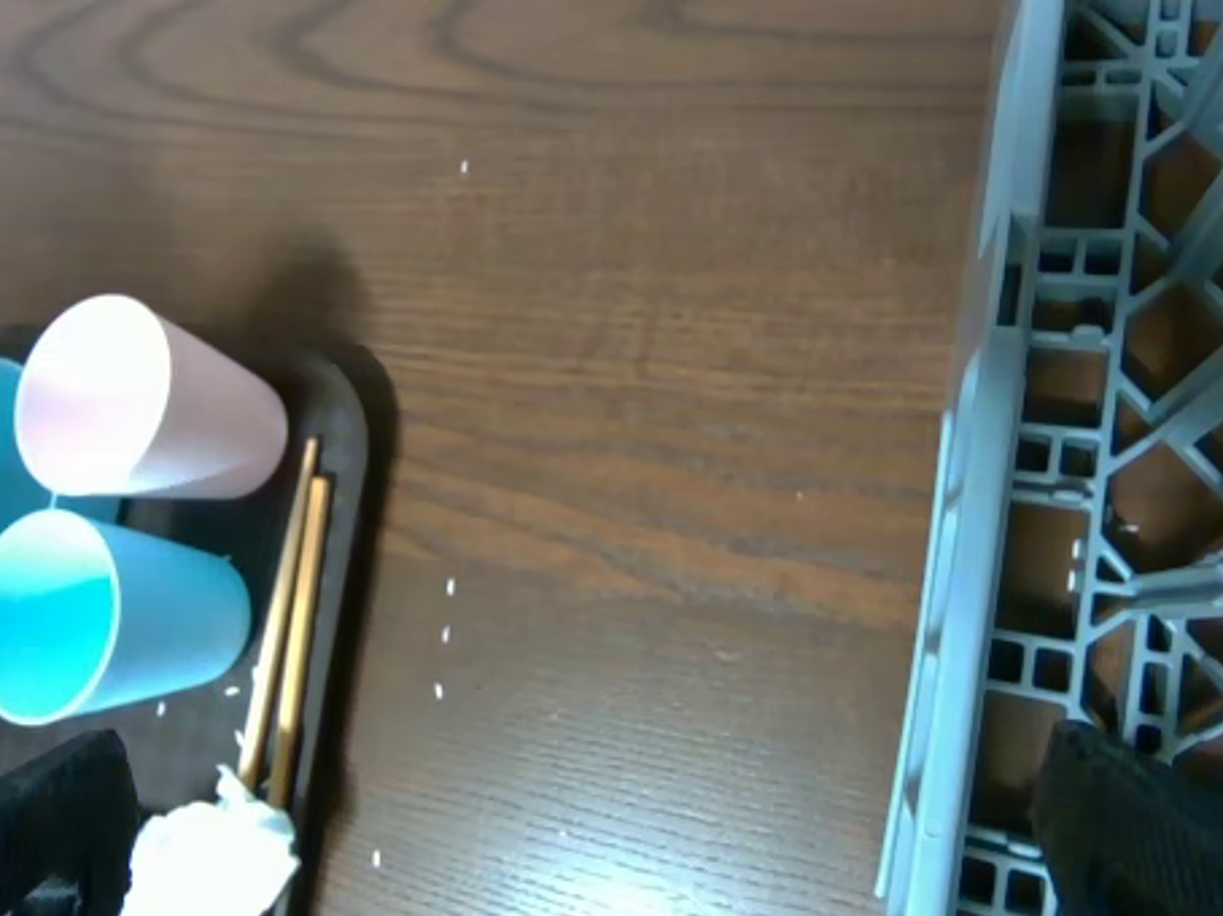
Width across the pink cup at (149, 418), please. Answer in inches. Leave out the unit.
2.7
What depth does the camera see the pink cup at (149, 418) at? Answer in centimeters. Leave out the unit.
32.1
